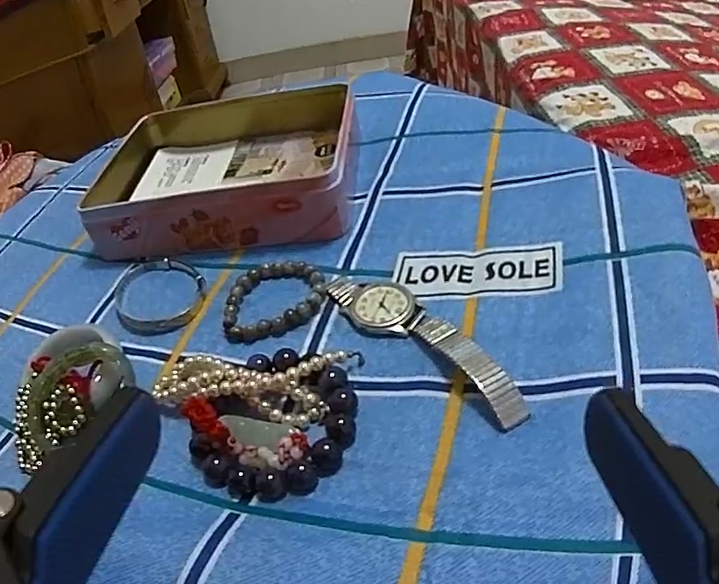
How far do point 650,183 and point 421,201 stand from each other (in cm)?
15.3

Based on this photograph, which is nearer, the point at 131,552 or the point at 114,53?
the point at 131,552

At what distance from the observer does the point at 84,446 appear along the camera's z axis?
0.082 metres

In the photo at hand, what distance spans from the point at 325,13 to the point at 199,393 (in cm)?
226.5

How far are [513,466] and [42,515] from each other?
17.9cm

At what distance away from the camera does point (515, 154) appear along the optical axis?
360 millimetres

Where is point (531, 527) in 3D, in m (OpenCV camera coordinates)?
(0.064, 0.091, 0.178)

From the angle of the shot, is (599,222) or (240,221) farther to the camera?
(240,221)

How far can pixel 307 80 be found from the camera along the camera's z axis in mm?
2152

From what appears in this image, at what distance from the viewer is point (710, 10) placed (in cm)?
66.0

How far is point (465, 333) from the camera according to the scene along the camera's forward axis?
26.4 centimetres

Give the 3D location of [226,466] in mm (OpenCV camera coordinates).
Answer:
(-60, 80, 224)

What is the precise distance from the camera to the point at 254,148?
0.451 m

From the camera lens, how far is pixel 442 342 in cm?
25.1

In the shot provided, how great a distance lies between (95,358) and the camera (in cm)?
26.1

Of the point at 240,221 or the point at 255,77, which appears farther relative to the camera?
the point at 255,77

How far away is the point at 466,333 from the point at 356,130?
0.223 m

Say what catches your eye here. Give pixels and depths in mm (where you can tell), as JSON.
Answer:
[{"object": "pearl string", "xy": [239, 387]}, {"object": "dark bead bracelet", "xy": [271, 483]}, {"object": "wristwatch", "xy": [384, 306], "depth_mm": 286}, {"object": "open pink tin", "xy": [222, 174]}]
